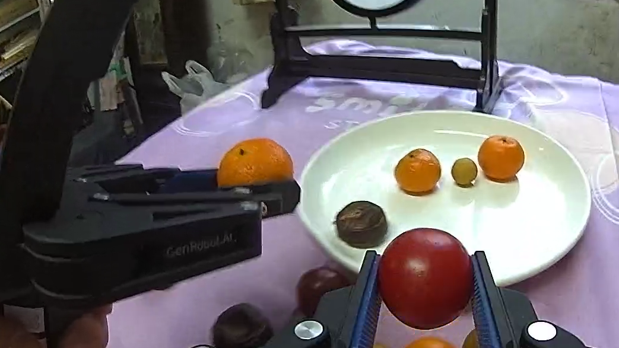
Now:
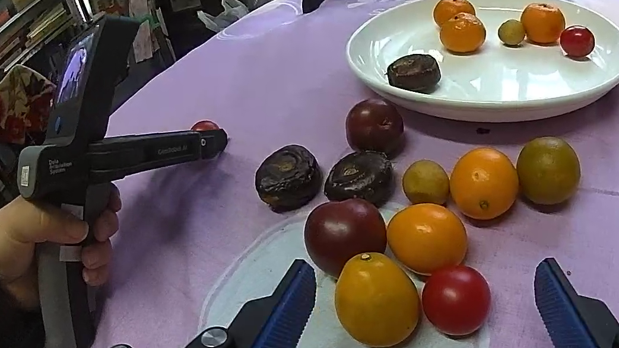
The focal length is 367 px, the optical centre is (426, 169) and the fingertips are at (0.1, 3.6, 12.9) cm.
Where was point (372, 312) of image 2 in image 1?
out of view
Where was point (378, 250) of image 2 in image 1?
out of view
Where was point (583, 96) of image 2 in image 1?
[538, 268]
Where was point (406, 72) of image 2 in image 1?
[353, 226]
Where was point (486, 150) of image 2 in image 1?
[432, 340]
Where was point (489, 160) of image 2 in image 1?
out of view
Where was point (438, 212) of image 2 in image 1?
out of view
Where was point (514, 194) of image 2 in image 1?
out of view
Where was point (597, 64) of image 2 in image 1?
[554, 214]
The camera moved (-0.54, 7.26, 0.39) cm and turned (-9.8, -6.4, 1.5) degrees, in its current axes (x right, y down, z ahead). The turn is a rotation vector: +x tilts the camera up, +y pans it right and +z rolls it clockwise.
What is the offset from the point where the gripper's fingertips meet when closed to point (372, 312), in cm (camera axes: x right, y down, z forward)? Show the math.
In image 1: out of view, so can't triangulate
Depth: about 13.4 cm
Right of the camera: about -2.1 cm
Down from the camera: about 5.6 cm
From the fingertips = (right, down, depth) - fingertips = (-2.1, 5.6, 13.4) - (0.1, 3.6, 12.9) = (-2.2, 2.0, 0.5) cm
Between the fingers? no
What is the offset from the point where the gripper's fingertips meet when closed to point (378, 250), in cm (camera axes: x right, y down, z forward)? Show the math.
In image 1: out of view, so can't triangulate
Depth: about 17.1 cm
Right of the camera = (x - centre x) * depth / focal length = (378 - 426) * 17.1 / 367 = -2.2 cm
Down from the camera = (y - centre y) * depth / focal length = (250 - 169) * 17.1 / 367 = 3.8 cm
From the fingertips = (right, down, depth) - fingertips = (-2.2, 3.8, 17.1) - (0.1, 3.6, 12.9) = (-2.3, 0.2, 4.2) cm
Between the fingers? no
